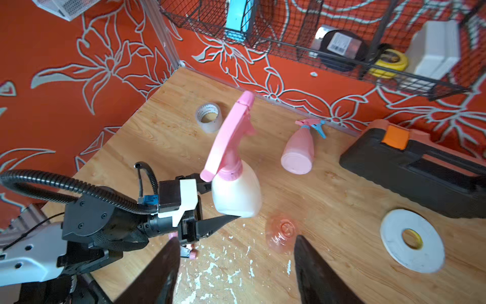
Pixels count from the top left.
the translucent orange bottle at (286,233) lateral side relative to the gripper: right
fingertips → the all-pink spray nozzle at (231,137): 86 mm
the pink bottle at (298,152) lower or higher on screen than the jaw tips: higher
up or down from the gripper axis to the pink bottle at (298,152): down
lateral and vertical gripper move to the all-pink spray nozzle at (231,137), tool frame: left by 7 mm, up by 27 mm
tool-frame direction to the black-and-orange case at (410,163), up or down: down
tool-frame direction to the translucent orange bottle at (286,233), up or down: down
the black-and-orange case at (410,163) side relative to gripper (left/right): right
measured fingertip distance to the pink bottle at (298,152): 386 mm
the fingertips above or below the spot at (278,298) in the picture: above
